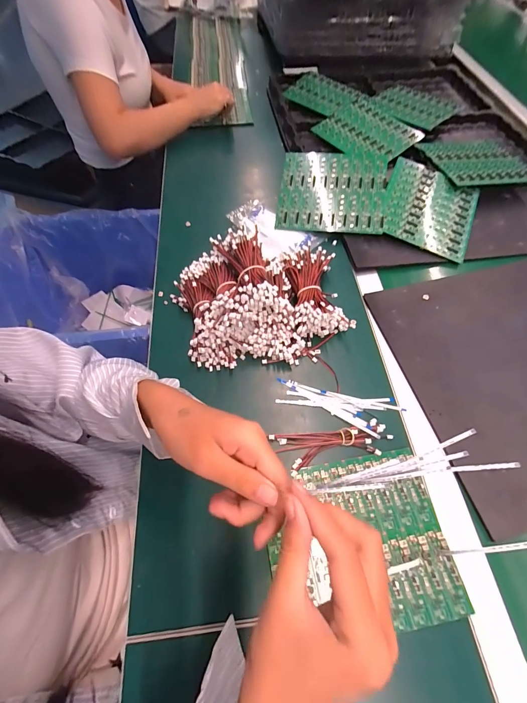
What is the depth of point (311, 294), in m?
0.47
